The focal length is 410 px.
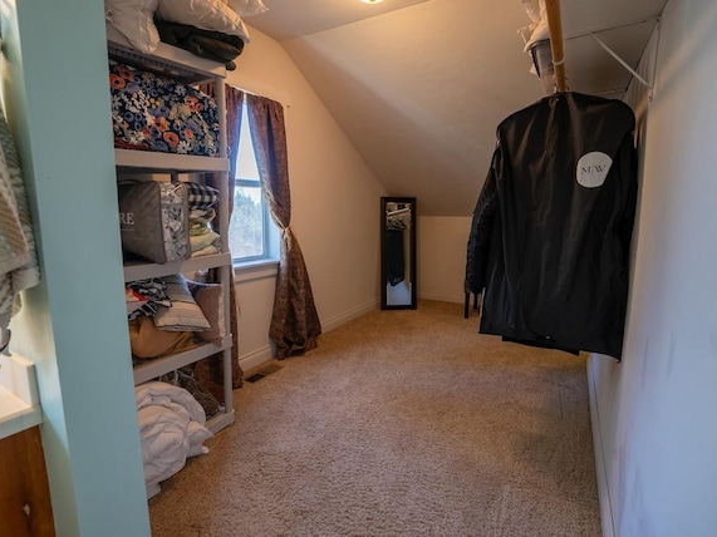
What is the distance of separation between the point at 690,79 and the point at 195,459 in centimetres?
226

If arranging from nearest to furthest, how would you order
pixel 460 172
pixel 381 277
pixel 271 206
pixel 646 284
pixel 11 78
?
pixel 11 78
pixel 646 284
pixel 271 206
pixel 460 172
pixel 381 277

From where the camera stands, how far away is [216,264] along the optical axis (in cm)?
203

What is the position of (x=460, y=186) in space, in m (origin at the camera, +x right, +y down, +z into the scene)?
(1.00, -0.81, 4.08)

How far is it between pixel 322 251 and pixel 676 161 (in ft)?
9.22

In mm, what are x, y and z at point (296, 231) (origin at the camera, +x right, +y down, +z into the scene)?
(-504, -301, 3305)

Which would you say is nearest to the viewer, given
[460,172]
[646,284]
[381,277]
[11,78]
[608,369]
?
[11,78]

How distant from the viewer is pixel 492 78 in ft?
9.20

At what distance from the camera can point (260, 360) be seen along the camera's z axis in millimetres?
3039

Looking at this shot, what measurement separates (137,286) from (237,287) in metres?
1.07

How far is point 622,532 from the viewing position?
4.19 ft

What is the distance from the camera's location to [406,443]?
2070mm

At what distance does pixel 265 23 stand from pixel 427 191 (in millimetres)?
2299

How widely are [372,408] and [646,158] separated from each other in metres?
1.79

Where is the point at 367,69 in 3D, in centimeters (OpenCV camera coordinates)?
(6, -146, 300)

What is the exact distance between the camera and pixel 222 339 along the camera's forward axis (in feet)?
6.92

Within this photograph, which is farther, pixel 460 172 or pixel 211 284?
pixel 460 172

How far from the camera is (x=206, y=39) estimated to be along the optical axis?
1.79 metres

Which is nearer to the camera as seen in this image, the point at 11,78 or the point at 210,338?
the point at 11,78

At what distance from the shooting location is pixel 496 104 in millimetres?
3016

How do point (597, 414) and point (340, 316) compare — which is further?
point (340, 316)

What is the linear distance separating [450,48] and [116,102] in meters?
2.05

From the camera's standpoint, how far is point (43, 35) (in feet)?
2.27
